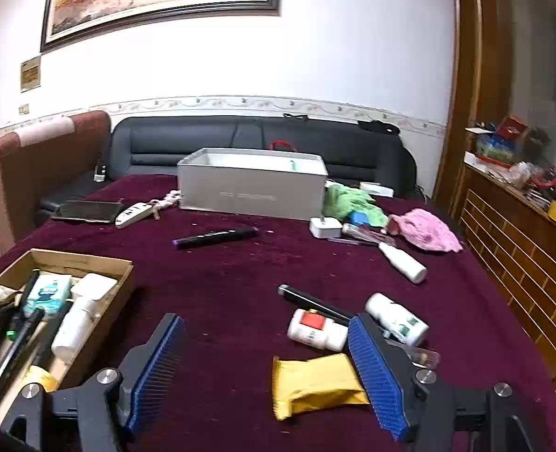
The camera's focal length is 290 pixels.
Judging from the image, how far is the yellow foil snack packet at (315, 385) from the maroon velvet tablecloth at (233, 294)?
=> 6.9 in
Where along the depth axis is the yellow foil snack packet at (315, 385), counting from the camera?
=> 8.3 in
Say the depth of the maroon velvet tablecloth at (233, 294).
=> 13.9 in
